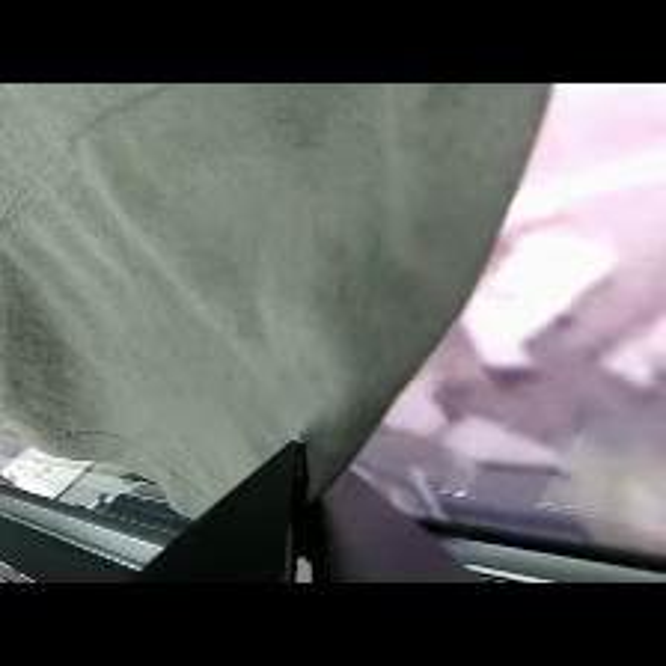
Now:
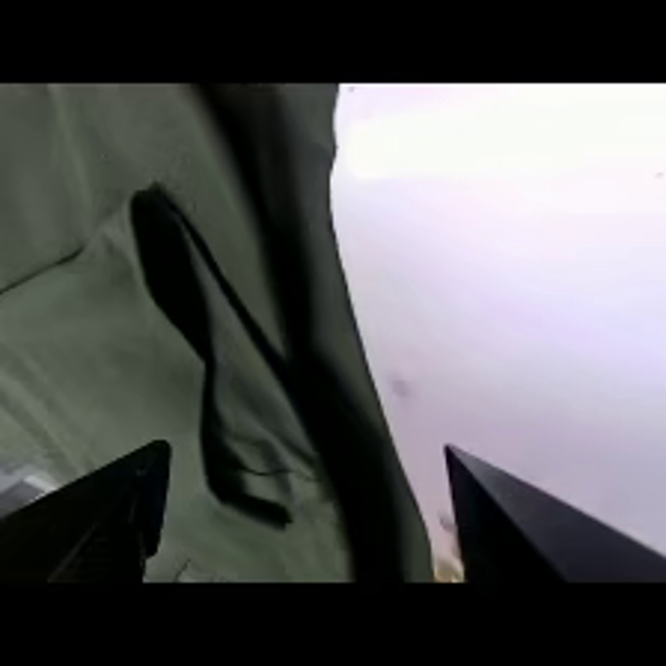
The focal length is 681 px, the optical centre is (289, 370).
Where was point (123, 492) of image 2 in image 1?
on the gripper
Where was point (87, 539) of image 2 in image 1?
on the gripper
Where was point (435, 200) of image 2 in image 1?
out of view
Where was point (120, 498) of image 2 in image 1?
on the gripper
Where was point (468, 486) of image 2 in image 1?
on the gripper
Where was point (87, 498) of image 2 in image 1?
on the gripper
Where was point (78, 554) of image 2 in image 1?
on the gripper
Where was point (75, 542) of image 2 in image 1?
on the gripper
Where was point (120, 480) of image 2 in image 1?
on the gripper
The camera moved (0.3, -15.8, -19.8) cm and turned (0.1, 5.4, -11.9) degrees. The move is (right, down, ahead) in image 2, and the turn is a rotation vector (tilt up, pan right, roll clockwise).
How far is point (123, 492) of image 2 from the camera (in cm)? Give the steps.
In image 1: it moves with the camera, so can't triangulate
Estimated depth: about 13.4 cm
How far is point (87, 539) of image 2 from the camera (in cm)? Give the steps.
In image 1: it moves with the camera, so can't triangulate
Estimated depth: about 11.9 cm
